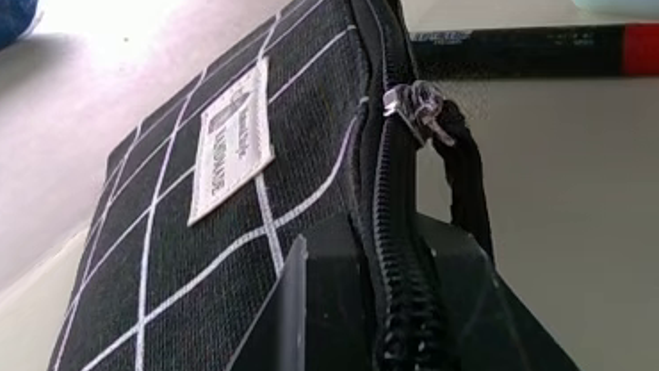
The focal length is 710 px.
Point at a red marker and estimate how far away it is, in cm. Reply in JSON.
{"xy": [617, 49], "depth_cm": 24.0}
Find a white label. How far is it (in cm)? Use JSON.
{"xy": [234, 150], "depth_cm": 16.6}
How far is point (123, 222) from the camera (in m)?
0.189
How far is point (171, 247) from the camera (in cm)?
15.7
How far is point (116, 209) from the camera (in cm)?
20.0
